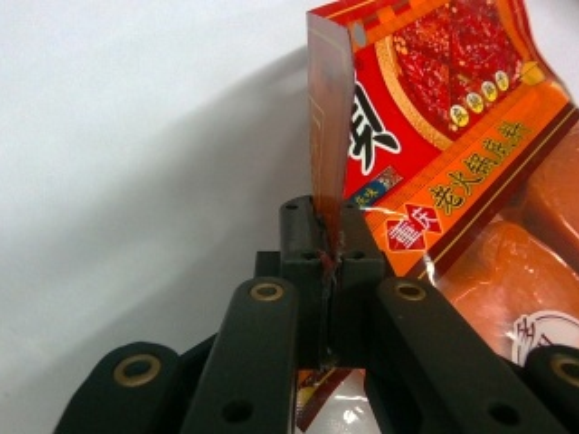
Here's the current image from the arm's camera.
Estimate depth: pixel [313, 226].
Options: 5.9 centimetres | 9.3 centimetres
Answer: 9.3 centimetres
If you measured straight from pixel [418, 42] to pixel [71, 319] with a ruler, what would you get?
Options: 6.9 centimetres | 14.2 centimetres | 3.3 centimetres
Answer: 14.2 centimetres
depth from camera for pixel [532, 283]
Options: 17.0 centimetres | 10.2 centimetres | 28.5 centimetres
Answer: 10.2 centimetres
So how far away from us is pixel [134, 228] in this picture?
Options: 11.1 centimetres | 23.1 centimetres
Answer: 11.1 centimetres
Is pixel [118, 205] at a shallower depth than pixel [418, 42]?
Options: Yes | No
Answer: Yes
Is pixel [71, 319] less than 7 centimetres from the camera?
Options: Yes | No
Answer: No
